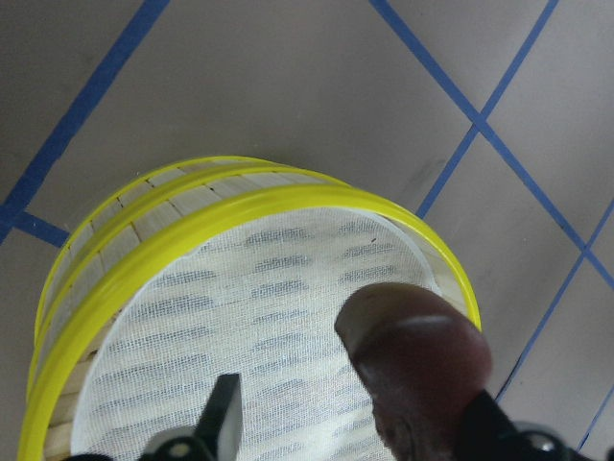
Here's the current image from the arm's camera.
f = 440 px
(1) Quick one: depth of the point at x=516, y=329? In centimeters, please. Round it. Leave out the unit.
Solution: 47
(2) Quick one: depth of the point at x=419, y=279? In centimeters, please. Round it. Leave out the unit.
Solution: 26
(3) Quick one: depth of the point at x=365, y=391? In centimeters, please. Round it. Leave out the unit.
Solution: 26
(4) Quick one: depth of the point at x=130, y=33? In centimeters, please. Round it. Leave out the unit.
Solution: 24
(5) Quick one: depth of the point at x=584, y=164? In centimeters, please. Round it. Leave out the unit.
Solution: 45
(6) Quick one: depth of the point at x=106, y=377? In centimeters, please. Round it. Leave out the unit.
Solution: 19
